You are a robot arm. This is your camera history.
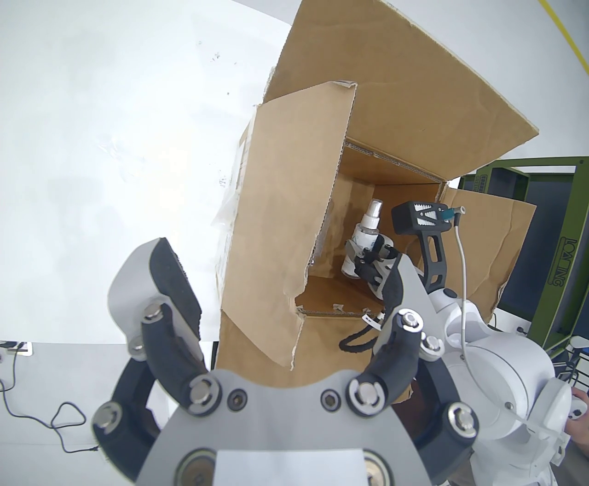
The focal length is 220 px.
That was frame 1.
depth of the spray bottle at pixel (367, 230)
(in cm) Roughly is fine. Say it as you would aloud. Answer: thirty-seven centimetres
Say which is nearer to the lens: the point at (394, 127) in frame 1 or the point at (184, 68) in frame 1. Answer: the point at (394, 127) in frame 1
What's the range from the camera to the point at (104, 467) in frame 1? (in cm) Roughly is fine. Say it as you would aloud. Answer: ninety-eight centimetres
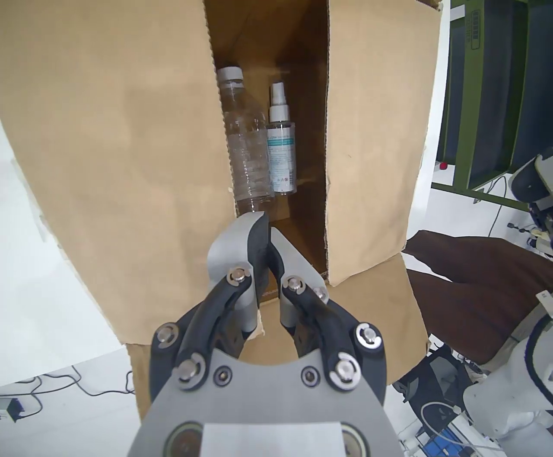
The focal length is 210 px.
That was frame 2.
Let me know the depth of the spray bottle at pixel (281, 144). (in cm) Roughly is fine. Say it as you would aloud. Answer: twenty-seven centimetres
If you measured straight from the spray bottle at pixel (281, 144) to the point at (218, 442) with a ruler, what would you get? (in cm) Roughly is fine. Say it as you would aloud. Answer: twenty-eight centimetres
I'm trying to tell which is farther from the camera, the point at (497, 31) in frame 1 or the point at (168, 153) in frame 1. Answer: the point at (497, 31) in frame 1
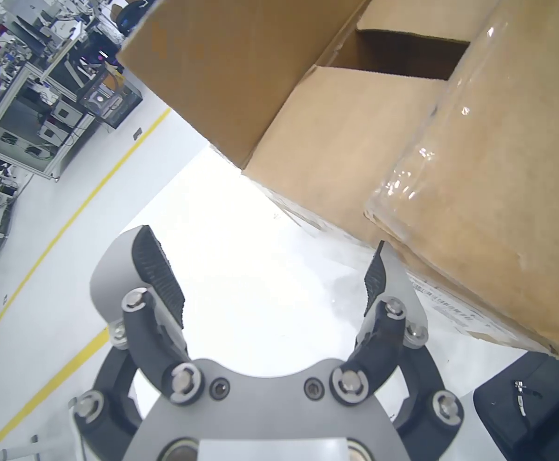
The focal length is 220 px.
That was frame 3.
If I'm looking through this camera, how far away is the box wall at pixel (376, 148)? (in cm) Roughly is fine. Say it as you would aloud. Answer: sixteen centimetres
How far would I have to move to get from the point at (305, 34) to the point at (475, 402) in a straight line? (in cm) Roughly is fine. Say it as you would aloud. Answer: sixty-seven centimetres
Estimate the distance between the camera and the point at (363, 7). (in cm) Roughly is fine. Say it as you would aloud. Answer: twenty-one centimetres
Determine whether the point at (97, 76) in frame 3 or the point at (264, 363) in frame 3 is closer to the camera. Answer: the point at (264, 363) in frame 3
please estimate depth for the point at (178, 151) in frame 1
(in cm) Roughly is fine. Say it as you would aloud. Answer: thirty-four centimetres
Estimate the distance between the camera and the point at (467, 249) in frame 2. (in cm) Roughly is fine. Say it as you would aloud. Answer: sixty-five centimetres
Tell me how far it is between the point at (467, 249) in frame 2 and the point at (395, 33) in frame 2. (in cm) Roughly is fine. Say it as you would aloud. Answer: seventy-nine centimetres
